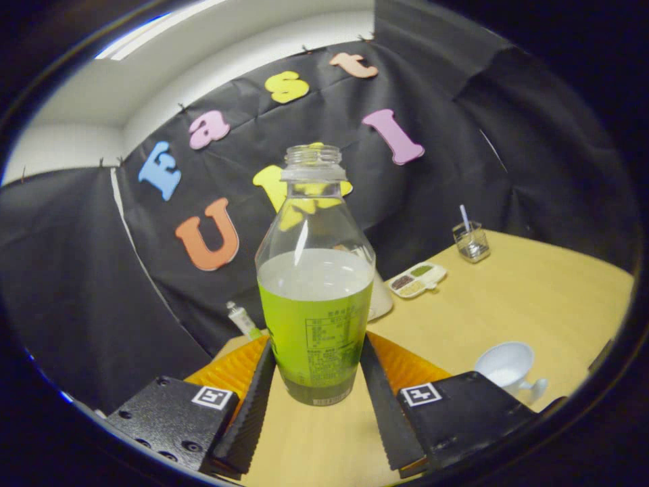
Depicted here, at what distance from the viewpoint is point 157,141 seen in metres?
0.796

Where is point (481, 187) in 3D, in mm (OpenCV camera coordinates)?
(694, -287, 747)

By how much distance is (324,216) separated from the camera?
100 mm

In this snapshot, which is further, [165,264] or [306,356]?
[165,264]

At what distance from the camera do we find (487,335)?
27.0 centimetres

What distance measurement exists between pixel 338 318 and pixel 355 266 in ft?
0.094

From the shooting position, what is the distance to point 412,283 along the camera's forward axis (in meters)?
0.596

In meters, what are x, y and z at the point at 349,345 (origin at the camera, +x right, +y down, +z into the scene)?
(0.014, 0.061, 0.103)

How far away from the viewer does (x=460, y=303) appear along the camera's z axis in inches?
16.12

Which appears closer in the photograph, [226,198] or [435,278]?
[435,278]

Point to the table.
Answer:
(522, 304)

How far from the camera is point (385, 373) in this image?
0.279ft

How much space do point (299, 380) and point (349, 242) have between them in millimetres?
101

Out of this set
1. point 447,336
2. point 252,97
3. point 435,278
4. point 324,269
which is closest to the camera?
point 324,269

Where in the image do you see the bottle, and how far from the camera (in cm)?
[316, 290], 9.0 cm

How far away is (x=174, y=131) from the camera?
0.798 metres

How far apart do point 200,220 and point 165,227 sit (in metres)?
0.211

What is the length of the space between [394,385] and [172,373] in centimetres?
104.0

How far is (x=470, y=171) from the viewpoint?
74.2cm

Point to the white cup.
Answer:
[507, 365]
